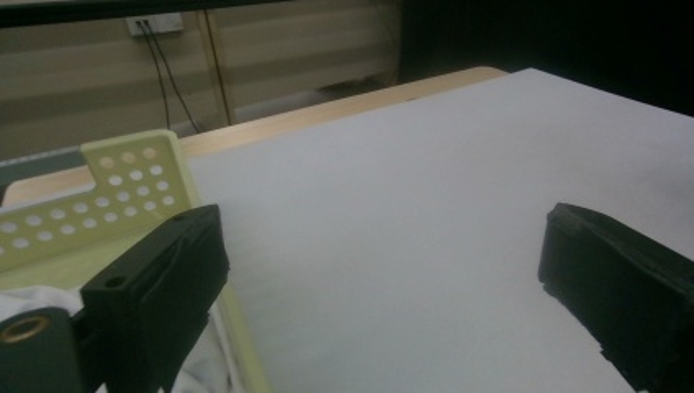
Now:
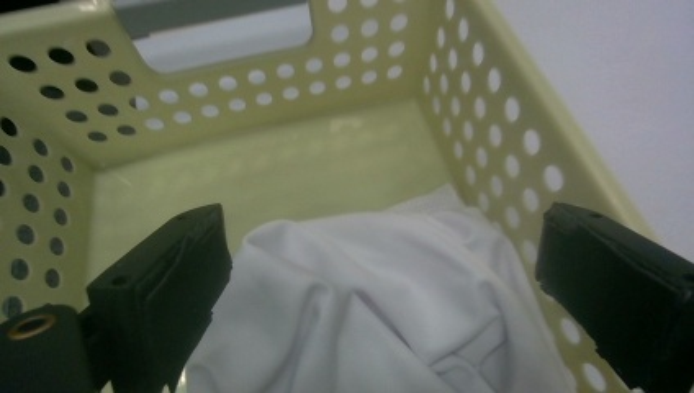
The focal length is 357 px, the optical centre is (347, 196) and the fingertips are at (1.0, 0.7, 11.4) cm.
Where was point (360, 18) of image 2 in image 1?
[127, 170]
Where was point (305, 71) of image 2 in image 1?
[96, 206]
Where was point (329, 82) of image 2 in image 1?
[119, 212]
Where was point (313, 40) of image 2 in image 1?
[97, 186]
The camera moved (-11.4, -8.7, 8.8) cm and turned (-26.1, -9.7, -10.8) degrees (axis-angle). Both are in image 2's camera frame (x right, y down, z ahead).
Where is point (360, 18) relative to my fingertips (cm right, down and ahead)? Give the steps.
In image 1: (127, 170)
Lens distortion: small
Without the rotation = (127, 170) rotated by (26.1, 9.7, 10.8) degrees = (199, -42)
Parallax in x = 199 - 360 = -161 px
Pixels from centre = 199 - 347 = -148 px
Depth = (focal length · move right - pixels from centre · move ahead) / parallax = (357 · (-11.4) - (-148) · 8.8) / (-161) = (-4069.8 - (-1302.4)) / (-161) = -2767.4 / (-161) = 17.2 cm
Right of the camera = (x - centre x) · depth / focal length = (360 - 347) · 17.2 / 357 = 0.6 cm
Down from the camera = (y - centre y) · depth / focal length = (18 - 196) · 17.2 / 357 = -8.6 cm
Offset = (right, down, depth) - fingertips = (0.6, -8.6, 17.2) - (1.0, 0.7, 11.4) = (-0.4, -9.3, 5.8) cm
Would the fingertips close on that exact spot? no
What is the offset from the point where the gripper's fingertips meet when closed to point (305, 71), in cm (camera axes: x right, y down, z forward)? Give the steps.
In image 1: (96, 206)
Lens distortion: small
Without the rotation = (96, 206) rotated by (26.1, 9.7, 10.8) degrees = (172, -3)
Parallax in x = 172 - 305 = -133 px
Pixels from centre = 172 - 347 = -175 px
Depth = (focal length · move right - pixels from centre · move ahead) / parallax = (357 · (-11.4) - (-175) · 8.8) / (-133) = (-4069.8 - (-1540)) / (-133) = -2529.8 / (-133) = 19.0 cm
Right of the camera = (x - centre x) · depth / focal length = (305 - 347) · 19.0 / 357 = -2.2 cm
Down from the camera = (y - centre y) · depth / focal length = (71 - 196) · 19.0 / 357 = -6.7 cm
Offset = (right, down, depth) - fingertips = (-2.2, -6.7, 19.0) - (1.0, 0.7, 11.4) = (-3.2, -7.4, 7.6) cm
Would the fingertips close on that exact spot? no
